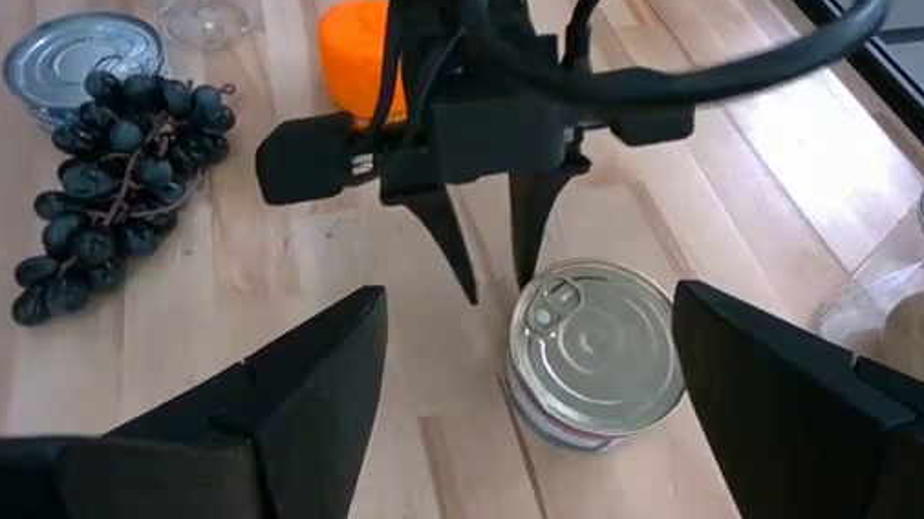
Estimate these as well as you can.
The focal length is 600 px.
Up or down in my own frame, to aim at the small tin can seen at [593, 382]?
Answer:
down
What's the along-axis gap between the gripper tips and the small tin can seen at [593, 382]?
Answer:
approx. 11.6 centimetres
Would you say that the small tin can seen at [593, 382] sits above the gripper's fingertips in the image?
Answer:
no
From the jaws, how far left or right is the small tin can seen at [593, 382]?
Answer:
right 3.4 centimetres
